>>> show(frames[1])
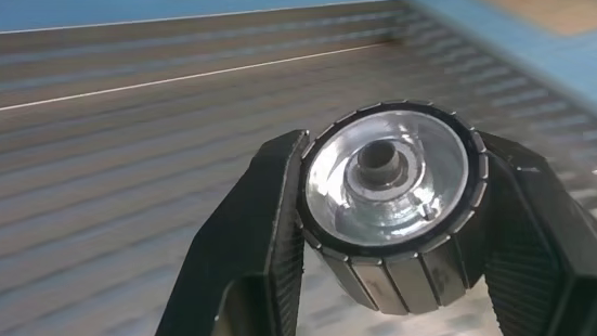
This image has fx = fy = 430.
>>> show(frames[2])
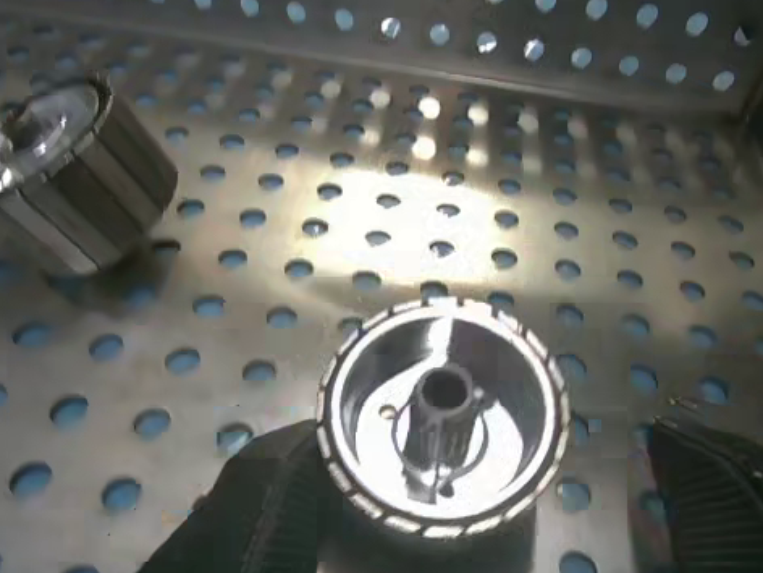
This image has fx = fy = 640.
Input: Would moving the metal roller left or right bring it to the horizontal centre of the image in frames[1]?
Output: left
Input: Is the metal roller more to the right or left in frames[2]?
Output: left
